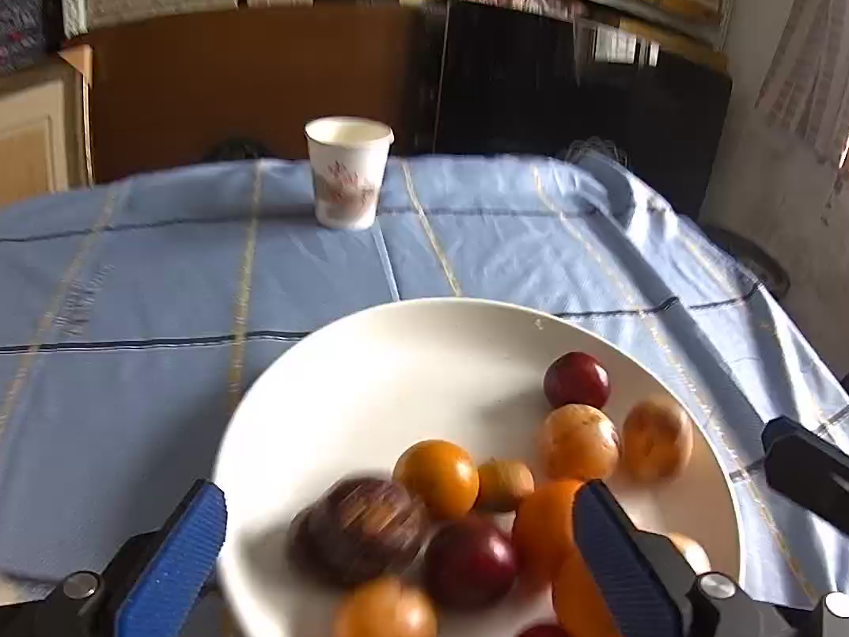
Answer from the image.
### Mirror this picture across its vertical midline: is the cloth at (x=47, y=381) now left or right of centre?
right

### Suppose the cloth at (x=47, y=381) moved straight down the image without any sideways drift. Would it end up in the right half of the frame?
no

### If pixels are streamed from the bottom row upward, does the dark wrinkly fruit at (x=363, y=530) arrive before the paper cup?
yes

